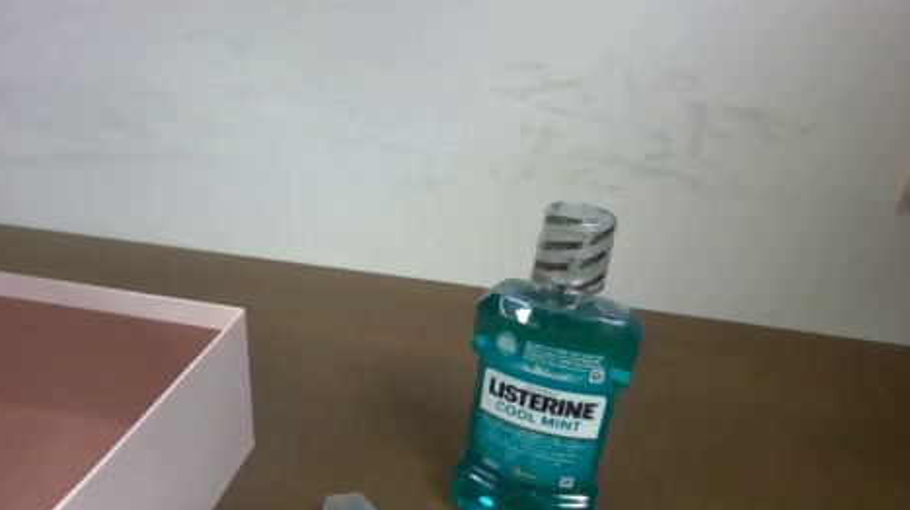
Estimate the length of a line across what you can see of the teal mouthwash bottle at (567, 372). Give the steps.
Actual size ~ 7.0 cm
Edge pixels: (477, 350), (624, 387)
Apparent size = sqrt((624 - 477)**2 + (387 - 350)**2) = 152 px
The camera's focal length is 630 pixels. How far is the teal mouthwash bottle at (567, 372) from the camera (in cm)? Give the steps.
Distance = focal length * actual size / apparent size = 630 * 7.0 / 152 = 29.0 cm
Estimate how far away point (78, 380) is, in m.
0.374
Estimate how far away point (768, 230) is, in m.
0.578
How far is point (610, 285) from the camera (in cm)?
62.0
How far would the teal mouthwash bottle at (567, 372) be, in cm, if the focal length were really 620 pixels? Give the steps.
Distance = focal length * actual size / apparent size = 620 * 7.0 / 152 = 28.6 cm
